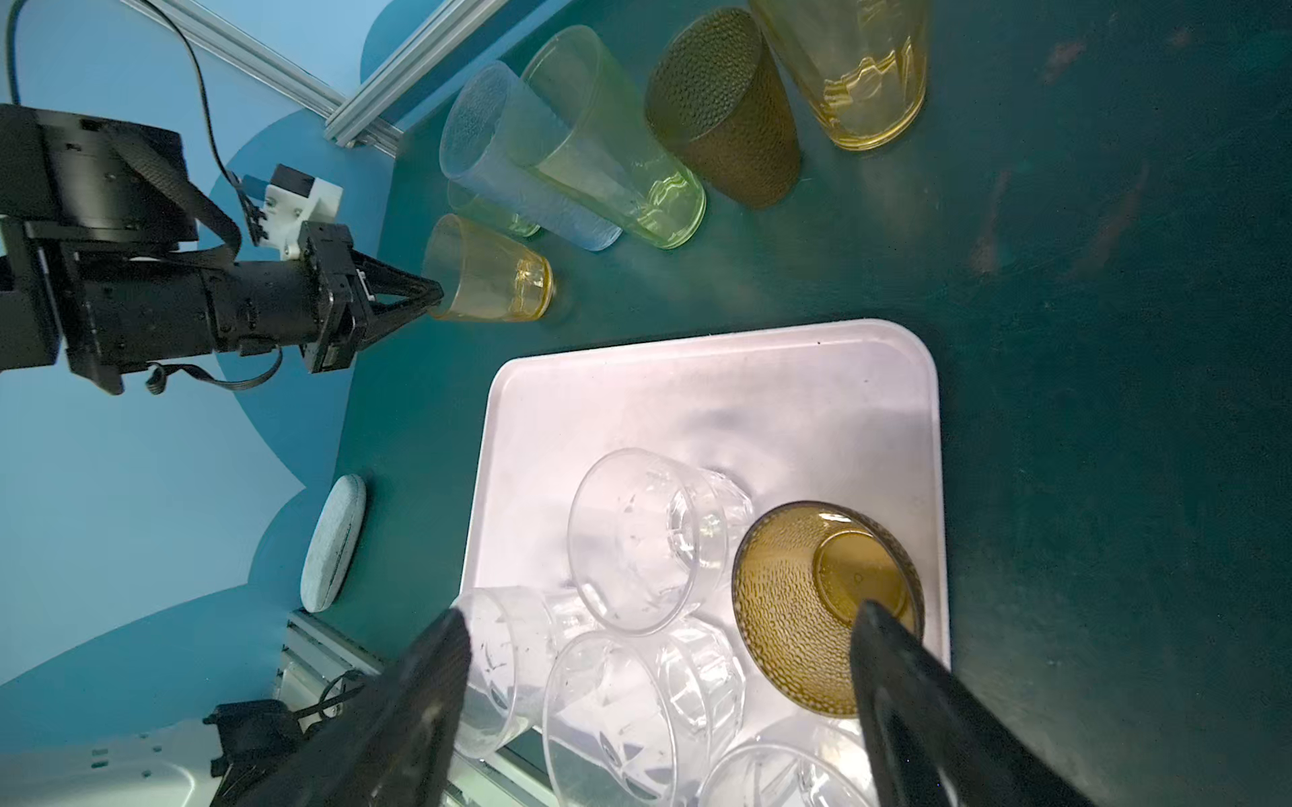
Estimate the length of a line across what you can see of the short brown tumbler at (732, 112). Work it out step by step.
Physical size ≈ 7.0 cm
Edges: (666, 147), (783, 86)
Size in pixels = √((783 - 666)² + (147 - 86)²) = 132 px
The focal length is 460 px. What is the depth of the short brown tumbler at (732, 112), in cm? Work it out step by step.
Depth = focal length × physical size / size in pixels = 460 × 7.0 / 132 = 24.4 cm
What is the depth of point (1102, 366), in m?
0.205
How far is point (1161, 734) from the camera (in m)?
0.175
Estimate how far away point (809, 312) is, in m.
0.292
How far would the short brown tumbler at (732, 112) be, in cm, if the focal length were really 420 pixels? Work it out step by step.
Depth = focal length × physical size / size in pixels = 420 × 7.0 / 132 = 22.3 cm
